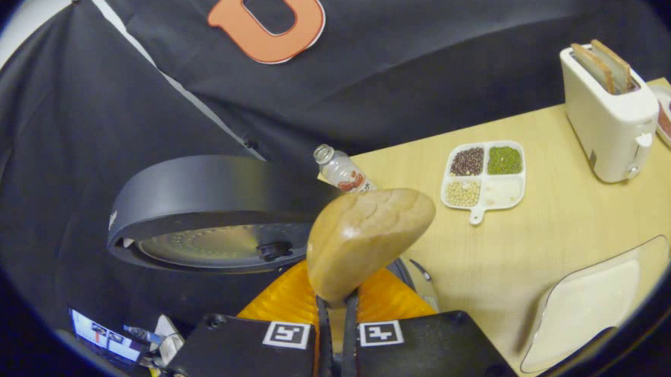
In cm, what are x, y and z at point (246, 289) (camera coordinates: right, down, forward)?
(-39.3, 53.4, 98.1)

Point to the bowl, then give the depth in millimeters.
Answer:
(366, 238), 77 millimeters

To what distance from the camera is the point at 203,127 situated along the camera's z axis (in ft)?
2.534

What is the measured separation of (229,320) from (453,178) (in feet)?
1.557

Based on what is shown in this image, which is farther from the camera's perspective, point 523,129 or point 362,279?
point 523,129

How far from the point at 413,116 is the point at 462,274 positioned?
0.451m

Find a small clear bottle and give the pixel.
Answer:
(340, 169)

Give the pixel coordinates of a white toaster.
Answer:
(607,108)

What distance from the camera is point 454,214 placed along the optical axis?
1.355ft

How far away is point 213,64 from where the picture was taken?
0.584 m

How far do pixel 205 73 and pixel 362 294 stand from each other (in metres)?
0.800

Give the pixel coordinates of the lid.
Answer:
[206,215]

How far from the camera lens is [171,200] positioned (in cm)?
9.7

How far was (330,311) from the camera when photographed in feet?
0.307

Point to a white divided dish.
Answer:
[485,177]

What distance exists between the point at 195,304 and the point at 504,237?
42.57 inches

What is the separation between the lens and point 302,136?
733mm

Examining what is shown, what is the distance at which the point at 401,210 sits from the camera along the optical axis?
81mm

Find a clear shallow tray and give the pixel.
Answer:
[588, 307]

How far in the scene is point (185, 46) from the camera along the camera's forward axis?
534 millimetres

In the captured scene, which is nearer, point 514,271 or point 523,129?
point 514,271

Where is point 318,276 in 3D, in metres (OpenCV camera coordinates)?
(-0.006, 0.041, 0.093)

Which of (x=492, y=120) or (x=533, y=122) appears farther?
(x=492, y=120)
